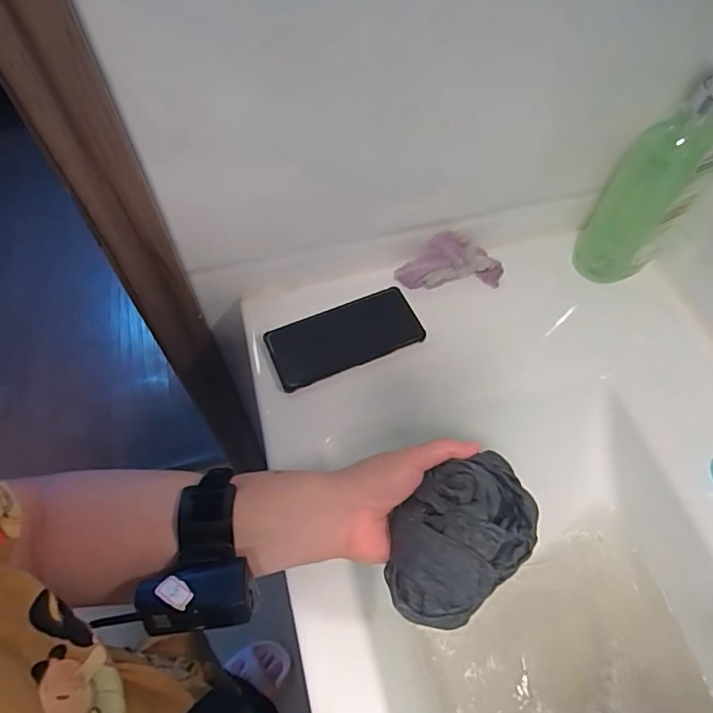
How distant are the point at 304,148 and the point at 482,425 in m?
0.337

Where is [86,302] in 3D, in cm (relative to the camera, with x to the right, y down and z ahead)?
(-97.6, -19.8, 181.4)

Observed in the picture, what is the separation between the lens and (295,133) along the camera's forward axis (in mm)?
443

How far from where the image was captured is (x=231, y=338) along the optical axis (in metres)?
0.661

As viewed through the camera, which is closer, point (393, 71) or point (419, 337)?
point (393, 71)

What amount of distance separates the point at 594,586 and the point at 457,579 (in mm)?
296

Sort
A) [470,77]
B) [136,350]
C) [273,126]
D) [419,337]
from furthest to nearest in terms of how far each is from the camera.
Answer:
[136,350] > [419,337] > [470,77] > [273,126]

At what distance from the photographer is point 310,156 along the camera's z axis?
46.9cm

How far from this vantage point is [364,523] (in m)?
0.356

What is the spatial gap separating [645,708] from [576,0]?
66.2cm

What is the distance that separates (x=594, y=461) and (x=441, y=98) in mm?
418

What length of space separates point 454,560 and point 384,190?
1.183 ft

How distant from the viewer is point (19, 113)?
1.147 ft

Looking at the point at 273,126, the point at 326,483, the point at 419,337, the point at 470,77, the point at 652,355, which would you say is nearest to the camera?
the point at 326,483

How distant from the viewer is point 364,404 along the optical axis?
0.546 m

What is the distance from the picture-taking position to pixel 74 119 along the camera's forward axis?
35.4cm

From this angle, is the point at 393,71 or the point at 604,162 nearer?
the point at 393,71

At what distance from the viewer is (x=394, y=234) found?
1.944 ft

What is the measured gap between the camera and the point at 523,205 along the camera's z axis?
624 mm

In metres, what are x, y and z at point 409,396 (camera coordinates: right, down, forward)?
(0.058, 0.044, 0.573)

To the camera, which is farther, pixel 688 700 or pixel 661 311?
pixel 661 311

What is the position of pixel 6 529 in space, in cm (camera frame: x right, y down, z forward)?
(-20.5, 10.1, 29.8)

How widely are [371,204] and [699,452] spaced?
0.464 m
